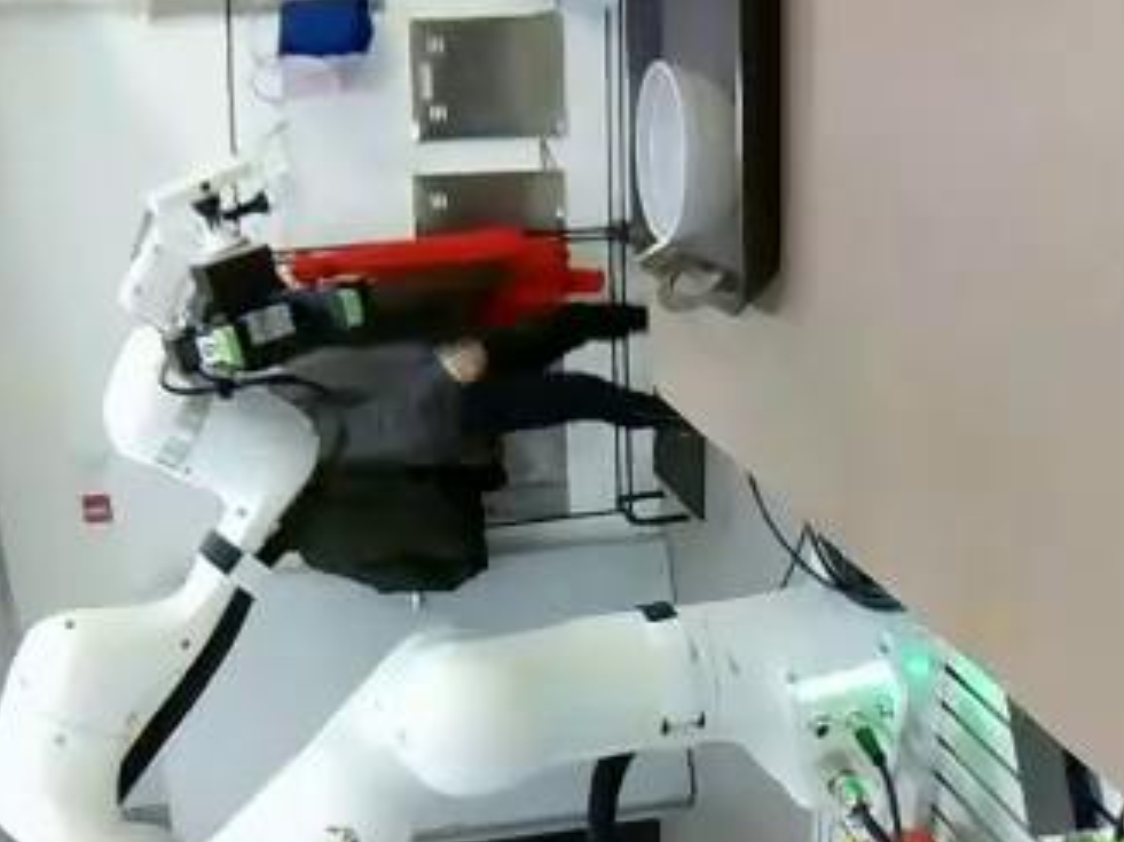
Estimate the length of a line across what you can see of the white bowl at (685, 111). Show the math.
Physical size: about 10.2 cm
Edge pixels: (685, 70), (685, 235)
Apparent size = 235 - 70 = 165 px
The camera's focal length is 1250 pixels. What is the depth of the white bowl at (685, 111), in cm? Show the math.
Depth = focal length * physical size / apparent size = 1250 * 10.2 / 165 = 77.3 cm
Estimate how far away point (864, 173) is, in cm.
60.5
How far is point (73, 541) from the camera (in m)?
4.595
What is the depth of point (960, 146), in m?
0.506
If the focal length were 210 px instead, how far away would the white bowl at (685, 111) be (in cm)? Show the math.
Depth = focal length * physical size / apparent size = 210 * 10.2 / 165 = 13.0 cm
